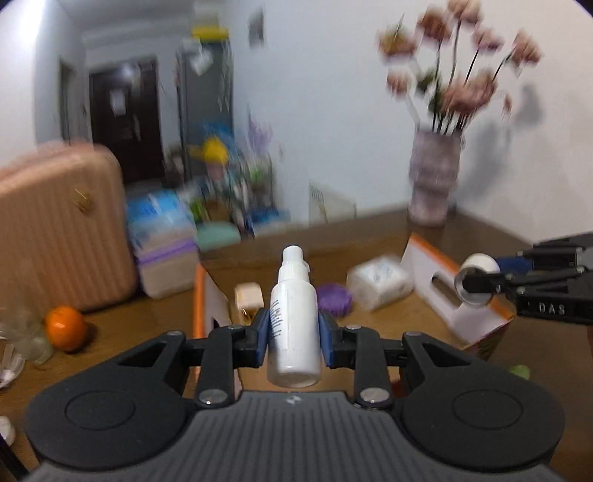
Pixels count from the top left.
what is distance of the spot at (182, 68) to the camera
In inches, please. From the viewpoint of this photo, the spot at (182, 68) is 86.5 inches away.
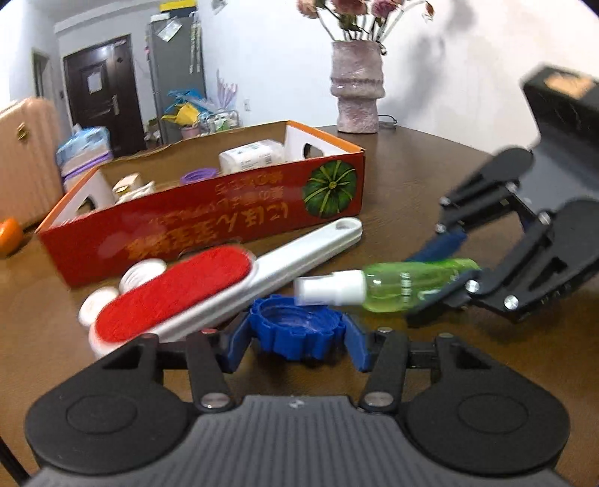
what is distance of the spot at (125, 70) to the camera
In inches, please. From the viewpoint of this photo, the spot at (125, 70) is 118.9 inches away.
